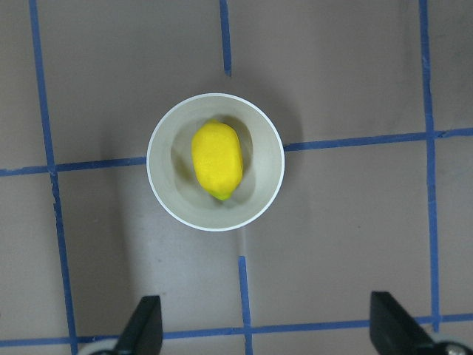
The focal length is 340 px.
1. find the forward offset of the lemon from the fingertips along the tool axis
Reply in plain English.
The gripper's remaining advance to be level with the lemon is 243 millimeters.
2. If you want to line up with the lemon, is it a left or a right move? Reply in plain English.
Relative to the gripper, the lemon is on the left.
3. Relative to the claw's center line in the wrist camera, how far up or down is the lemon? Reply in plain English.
Relative to where the jaws point in the wrist view, the lemon is 52 millimeters up.
